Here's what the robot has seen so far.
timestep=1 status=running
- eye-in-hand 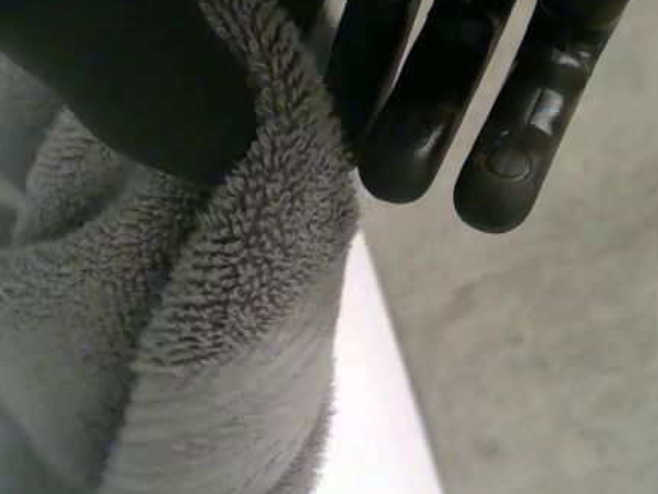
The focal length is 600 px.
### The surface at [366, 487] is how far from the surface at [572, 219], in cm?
39.9 cm

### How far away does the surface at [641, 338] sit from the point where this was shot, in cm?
About 67.5 cm from the camera.

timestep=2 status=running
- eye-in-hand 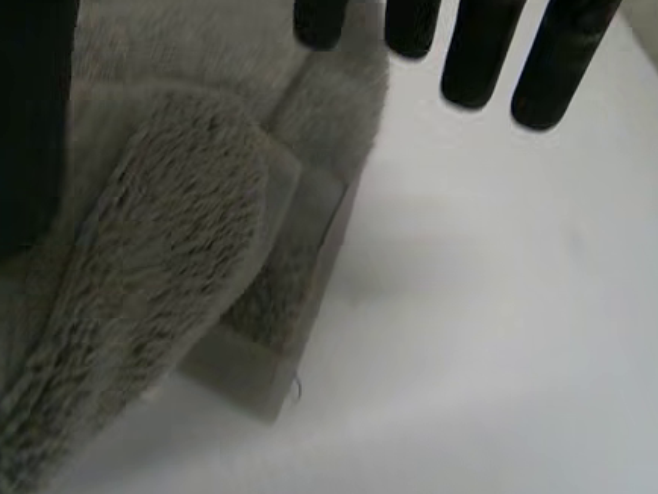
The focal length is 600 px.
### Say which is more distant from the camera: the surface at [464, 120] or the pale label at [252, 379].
The surface at [464, 120], by depth.

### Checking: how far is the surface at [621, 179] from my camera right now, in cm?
Somewhere near 42.5 cm.

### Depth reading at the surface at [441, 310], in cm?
Estimated at 26.2 cm.

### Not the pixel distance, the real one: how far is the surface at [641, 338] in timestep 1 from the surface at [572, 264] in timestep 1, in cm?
roughly 11.1 cm

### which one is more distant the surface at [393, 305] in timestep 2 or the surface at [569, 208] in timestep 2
It would be the surface at [569, 208] in timestep 2.

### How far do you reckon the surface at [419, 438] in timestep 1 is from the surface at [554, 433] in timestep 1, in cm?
approx 15.9 cm

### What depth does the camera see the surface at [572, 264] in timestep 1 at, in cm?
The camera is 72.7 cm from the surface at [572, 264] in timestep 1.

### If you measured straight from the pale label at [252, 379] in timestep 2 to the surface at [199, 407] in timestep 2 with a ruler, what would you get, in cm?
roughly 2.0 cm

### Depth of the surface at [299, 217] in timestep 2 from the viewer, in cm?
Its depth is about 22.6 cm.

